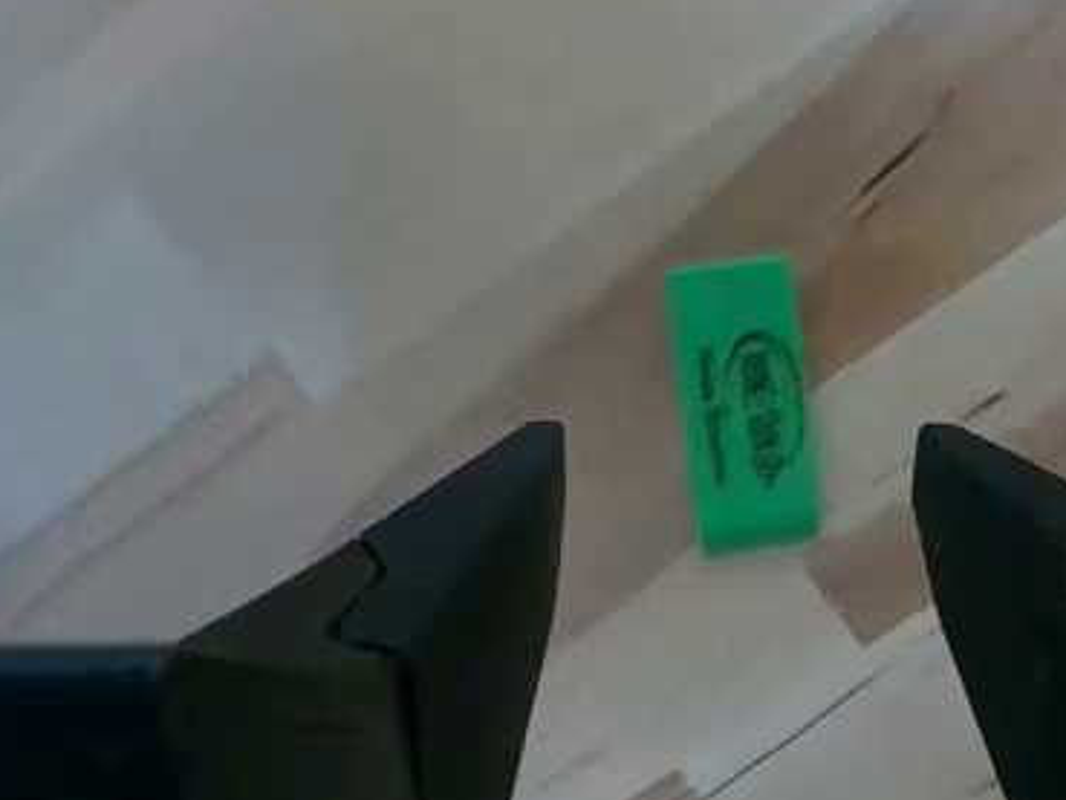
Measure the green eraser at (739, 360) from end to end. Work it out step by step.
Real size: about 4.6 cm
Edge pixels: (727, 260), (762, 543)
Size in the image = sqrt((762 - 727)^2 + (543 - 260)^2) = 285 px
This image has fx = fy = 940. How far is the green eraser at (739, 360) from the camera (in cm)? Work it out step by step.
Depth = focal length * real size / size in the image = 940 * 4.6 / 285 = 15.2 cm
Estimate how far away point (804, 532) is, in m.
0.151
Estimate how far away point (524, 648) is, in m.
0.086
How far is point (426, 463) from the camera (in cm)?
14.9
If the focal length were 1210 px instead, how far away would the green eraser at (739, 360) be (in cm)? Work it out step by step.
Depth = focal length * real size / size in the image = 1210 * 4.6 / 285 = 19.5 cm
